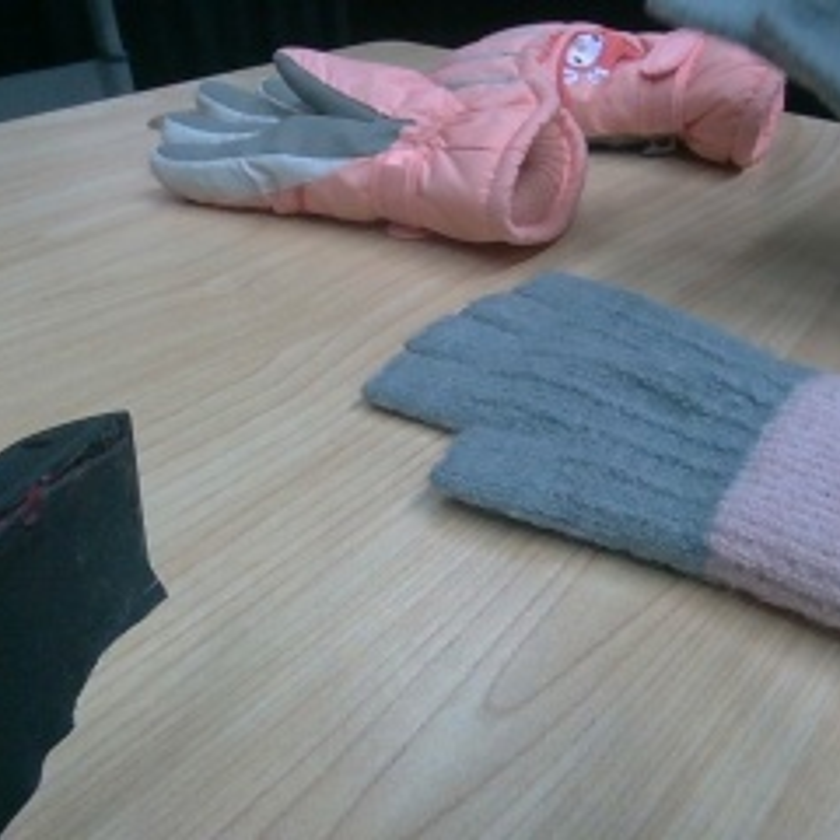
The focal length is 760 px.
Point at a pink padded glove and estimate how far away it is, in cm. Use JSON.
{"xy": [397, 148], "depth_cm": 29.4}
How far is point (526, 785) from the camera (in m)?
0.130
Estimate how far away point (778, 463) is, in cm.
17.0
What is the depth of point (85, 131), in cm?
44.7
